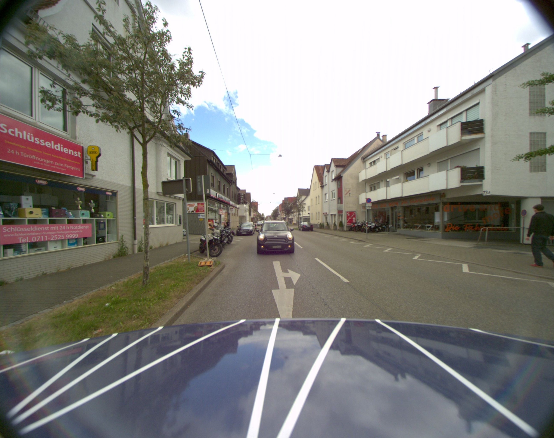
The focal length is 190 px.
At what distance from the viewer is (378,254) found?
9449 millimetres

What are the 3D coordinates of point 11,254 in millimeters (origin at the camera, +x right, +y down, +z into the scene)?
(-6750, 841, 4926)

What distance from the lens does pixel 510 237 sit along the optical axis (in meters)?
14.1

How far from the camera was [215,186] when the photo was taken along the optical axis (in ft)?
74.4

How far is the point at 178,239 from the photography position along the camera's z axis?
13132 millimetres

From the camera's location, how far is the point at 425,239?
47.0 ft

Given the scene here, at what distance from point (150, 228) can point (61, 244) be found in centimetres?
450

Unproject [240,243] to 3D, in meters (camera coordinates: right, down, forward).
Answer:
(-2.78, 1.67, 14.46)

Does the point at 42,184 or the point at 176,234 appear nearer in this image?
the point at 42,184

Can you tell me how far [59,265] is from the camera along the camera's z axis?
18.6 ft

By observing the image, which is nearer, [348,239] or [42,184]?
[42,184]

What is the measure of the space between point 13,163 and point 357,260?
10341 mm

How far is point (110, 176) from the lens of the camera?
7.60 m

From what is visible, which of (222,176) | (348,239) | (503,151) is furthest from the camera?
(222,176)

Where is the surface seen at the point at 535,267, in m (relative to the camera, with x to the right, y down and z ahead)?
(7.86, 1.40, 5.94)

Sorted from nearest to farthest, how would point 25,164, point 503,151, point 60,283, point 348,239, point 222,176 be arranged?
point 25,164
point 60,283
point 503,151
point 348,239
point 222,176

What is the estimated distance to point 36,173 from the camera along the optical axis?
4.84m

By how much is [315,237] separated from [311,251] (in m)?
8.92

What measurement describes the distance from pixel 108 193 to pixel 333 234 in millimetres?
19102

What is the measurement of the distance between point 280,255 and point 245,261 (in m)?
1.83

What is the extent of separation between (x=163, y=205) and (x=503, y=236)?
24.3 m

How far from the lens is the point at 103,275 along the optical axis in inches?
229

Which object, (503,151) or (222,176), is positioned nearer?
(503,151)
